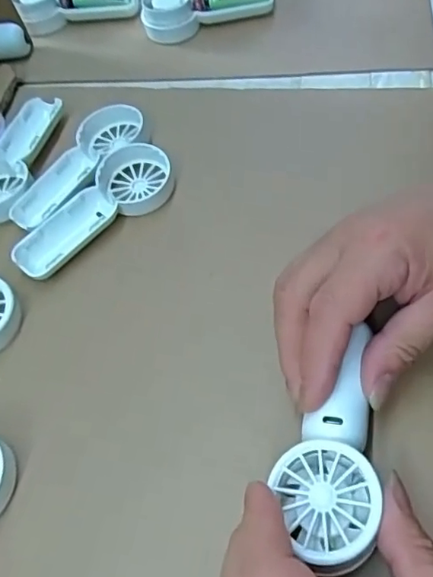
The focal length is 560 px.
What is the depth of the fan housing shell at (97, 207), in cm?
35.6
